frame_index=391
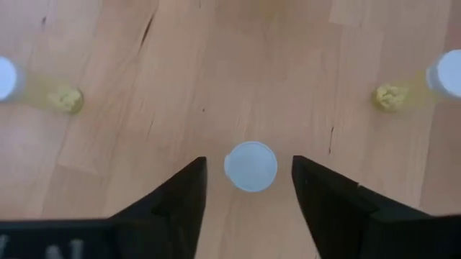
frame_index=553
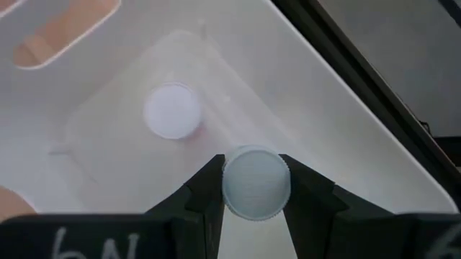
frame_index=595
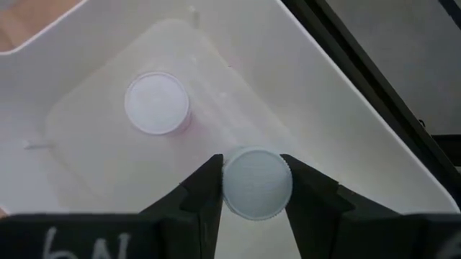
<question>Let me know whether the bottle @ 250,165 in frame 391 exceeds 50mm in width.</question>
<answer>no</answer>
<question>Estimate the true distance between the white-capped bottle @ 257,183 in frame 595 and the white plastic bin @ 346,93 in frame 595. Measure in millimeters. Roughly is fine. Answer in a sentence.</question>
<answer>Measured point to point, the white-capped bottle @ 257,183 in frame 595 and the white plastic bin @ 346,93 in frame 595 are 51mm apart.</answer>
